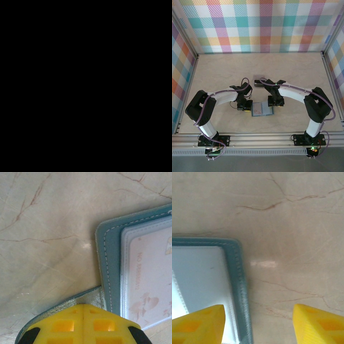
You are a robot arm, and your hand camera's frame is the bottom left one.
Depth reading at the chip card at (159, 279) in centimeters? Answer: 9.0 cm.
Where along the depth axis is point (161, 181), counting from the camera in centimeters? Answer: 6.9 cm.
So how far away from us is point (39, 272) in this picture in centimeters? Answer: 7.1 cm.
